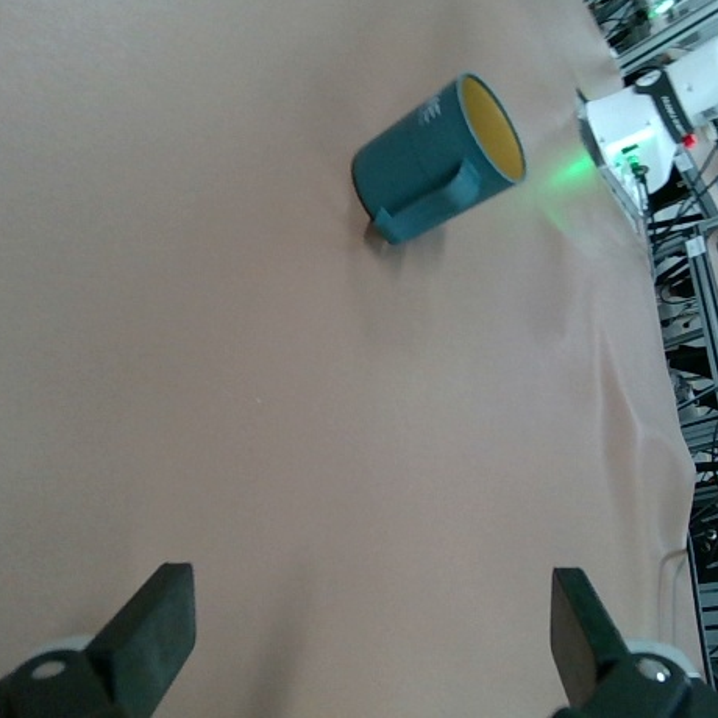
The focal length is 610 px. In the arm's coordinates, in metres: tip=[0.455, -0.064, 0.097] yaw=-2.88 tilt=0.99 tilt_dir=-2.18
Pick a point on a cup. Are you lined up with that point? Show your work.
Cup: pixel (431, 164)
Spot straight below the gripper: (172, 605)
Gap right in the image: about 0.098 m
Gap up in the image: about 0.259 m
Image right, in the arm's axes = (cos(yaw), sin(yaw)) = (cos(-2.88), sin(-2.88)) = (-0.966, -0.259)
Image up, in the arm's axes = (-sin(yaw), cos(yaw)) = (0.259, -0.966)
Move = gap right * image right + gap up * image up = 0.098 * (-0.966, -0.259) + 0.259 * (0.259, -0.966) = (-0.028, -0.276) m
New position = tip + move = (0.455, -0.064) + (-0.028, -0.276) = (0.427, -0.340) m
Length of the move = sqrt((-0.028)^2 + (-0.276)^2) = 0.277 m
Lined up (within 0.02 m)? 0.277 >= 0.02, so no
